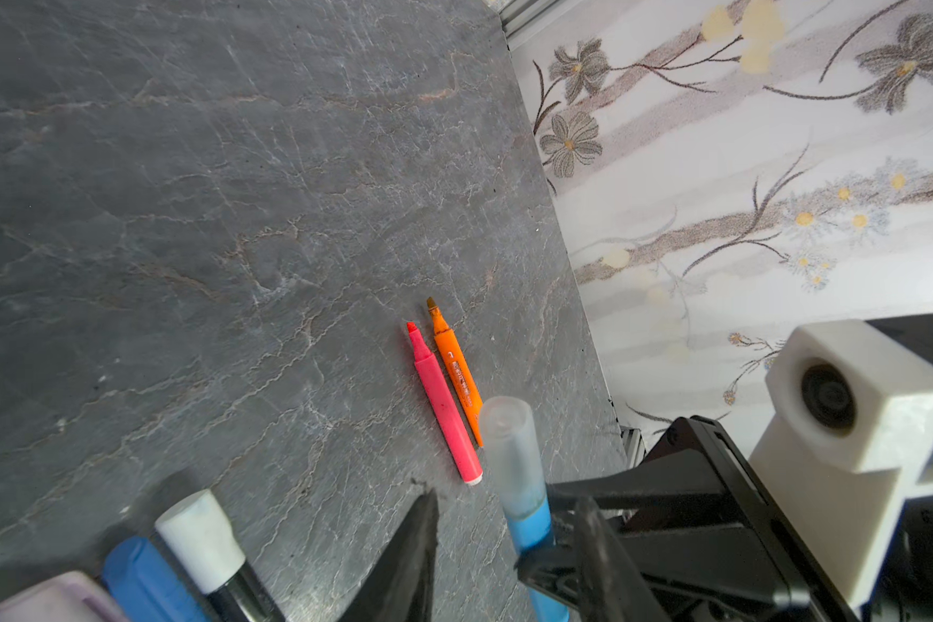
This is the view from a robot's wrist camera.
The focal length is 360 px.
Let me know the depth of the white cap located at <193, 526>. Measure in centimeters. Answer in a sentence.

The white cap located at <193, 526> sits 12.8 cm from the camera.

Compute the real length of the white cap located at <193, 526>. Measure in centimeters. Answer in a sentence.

The span of the white cap located at <193, 526> along its longest direction is 3.2 cm.

